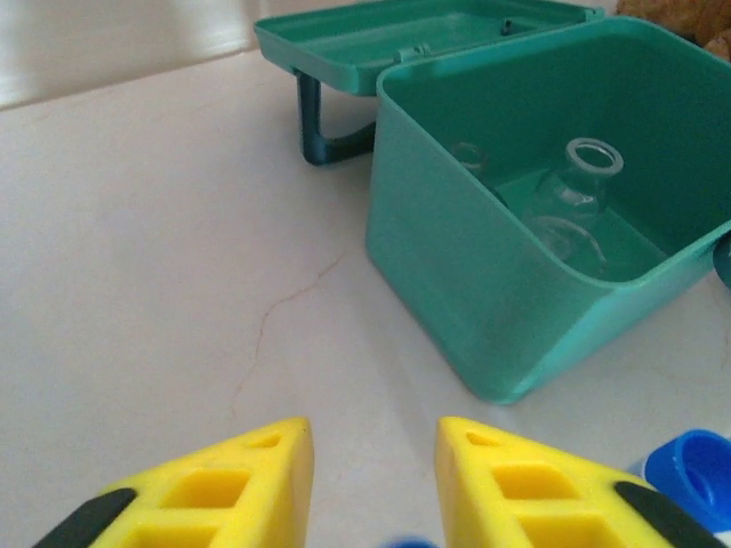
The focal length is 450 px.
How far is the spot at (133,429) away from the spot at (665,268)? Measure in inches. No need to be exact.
Best guess: 10 inches.
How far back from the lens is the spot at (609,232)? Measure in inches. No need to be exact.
14 inches or so.
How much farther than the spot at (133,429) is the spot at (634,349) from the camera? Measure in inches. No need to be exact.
2 inches more distance.
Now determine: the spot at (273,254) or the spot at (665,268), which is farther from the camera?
The spot at (273,254) sits farther back.
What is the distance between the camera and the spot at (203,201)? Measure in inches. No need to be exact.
13 inches.
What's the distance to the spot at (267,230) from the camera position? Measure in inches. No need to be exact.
It's about 13 inches away.
